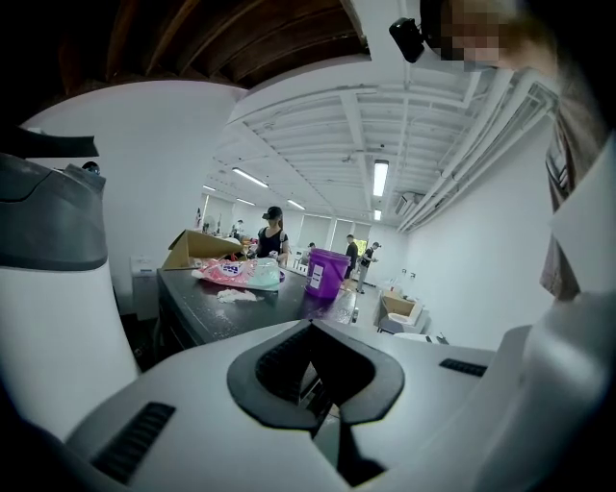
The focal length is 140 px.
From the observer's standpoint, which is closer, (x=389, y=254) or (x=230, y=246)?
(x=230, y=246)

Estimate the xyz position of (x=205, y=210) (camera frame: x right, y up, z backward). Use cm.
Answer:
(-319.1, 120.1, -398.9)

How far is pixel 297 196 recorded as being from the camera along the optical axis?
14.127 ft

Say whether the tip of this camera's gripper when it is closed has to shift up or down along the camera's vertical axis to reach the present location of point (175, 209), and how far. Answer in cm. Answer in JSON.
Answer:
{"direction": "up", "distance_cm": 40.5}

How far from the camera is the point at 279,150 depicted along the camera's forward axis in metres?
2.475

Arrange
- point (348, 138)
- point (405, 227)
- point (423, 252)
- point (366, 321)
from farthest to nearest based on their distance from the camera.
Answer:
point (405, 227) → point (423, 252) → point (366, 321) → point (348, 138)

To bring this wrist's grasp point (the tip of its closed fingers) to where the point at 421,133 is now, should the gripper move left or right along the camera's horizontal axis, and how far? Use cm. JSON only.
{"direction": "right", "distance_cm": 135.3}

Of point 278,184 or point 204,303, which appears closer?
point 204,303

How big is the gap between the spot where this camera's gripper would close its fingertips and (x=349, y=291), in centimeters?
59.7

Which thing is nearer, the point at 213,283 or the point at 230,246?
the point at 213,283

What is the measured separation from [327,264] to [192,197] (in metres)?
1.424

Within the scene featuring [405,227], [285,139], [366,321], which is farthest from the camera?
[405,227]

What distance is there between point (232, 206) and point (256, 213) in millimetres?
830

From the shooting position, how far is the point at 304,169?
3104 millimetres

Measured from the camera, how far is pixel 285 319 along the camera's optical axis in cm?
31.5

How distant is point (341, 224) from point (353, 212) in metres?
0.518

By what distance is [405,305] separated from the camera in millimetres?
2221

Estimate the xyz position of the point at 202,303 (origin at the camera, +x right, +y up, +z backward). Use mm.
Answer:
(-232, -122, -274)

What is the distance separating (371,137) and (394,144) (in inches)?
13.42

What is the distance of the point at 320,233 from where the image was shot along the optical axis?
438.2cm

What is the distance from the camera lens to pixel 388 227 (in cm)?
417.1

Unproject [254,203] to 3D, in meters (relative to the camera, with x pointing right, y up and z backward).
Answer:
(-1.599, 1.403, -4.217)

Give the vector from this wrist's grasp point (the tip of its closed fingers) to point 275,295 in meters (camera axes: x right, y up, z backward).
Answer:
(-0.104, -0.092, -0.325)

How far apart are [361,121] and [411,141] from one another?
71.6cm

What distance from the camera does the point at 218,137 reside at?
1.129 m

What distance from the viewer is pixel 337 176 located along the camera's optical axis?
308.3 centimetres

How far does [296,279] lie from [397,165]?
2118 mm
